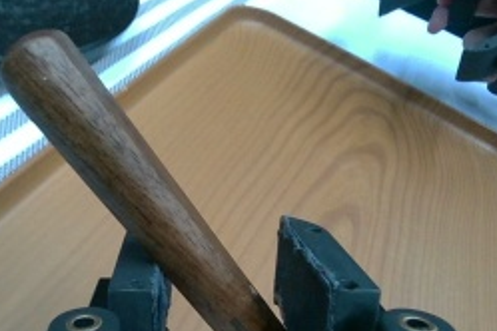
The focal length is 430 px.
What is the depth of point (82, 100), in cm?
7.3
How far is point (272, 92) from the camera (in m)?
0.302
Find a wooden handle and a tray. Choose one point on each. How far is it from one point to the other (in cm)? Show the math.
Wooden handle: pixel (52, 82), depth ~ 7.1 cm
Tray: pixel (286, 132), depth ~ 27.6 cm
Difference in the image plane ~ 9.3 cm
Depth difference = 27.6 - 7.1 = 20.5 cm
Distance = sqrt(difference in the image plane**2 + depth difference**2) = sqrt(9.3**2 + 20.5**2) = 22.5 cm
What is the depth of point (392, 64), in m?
0.391
